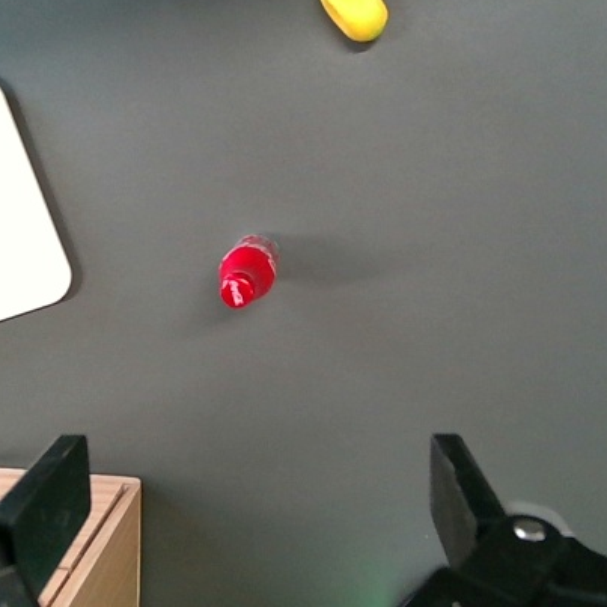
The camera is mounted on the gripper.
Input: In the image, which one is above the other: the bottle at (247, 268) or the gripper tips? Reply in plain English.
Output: In the image, the bottle at (247, 268) is above the gripper tips.
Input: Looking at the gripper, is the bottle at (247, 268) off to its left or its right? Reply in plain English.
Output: To line up with the bottle at (247, 268), the gripper must shift left.
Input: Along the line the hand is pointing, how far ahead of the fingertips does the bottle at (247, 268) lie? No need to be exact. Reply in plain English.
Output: The fingertips would come level with the bottle at (247, 268) after a forward move of 37 centimeters.
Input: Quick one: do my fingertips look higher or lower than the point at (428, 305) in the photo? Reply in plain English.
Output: The fingertips are lower in the photo.
